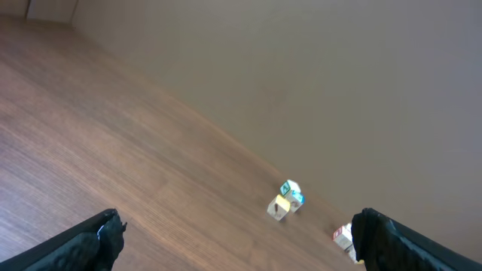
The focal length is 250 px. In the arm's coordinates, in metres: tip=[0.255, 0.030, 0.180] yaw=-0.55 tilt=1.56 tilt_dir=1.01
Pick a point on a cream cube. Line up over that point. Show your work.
Cream cube: at (279, 207)
Going straight down, the gripper lands: below the picture
Gap right in the picture ≈ 0.201 m
Gap up in the picture ≈ 0.283 m
Picture right, in the arm's axes = (cos(yaw), sin(yaw)) = (cos(-0.55), sin(-0.55)) = (0.853, -0.523)
Picture up, in the arm's axes = (-sin(yaw), cos(yaw)) = (0.523, 0.853)
Move = gap right × picture right + gap up × picture up = 0.201 × (0.853, -0.523) + 0.283 × (0.523, 0.853) = (0.319, 0.136) m
New position = tip + move = (0.255, 0.030) + (0.319, 0.136) = (0.574, 0.166) m
Length of the move = √(0.319² + 0.136²) = 0.347 m
Already lined up (within 0.02 m)? 0.347 ≥ 0.02, so no
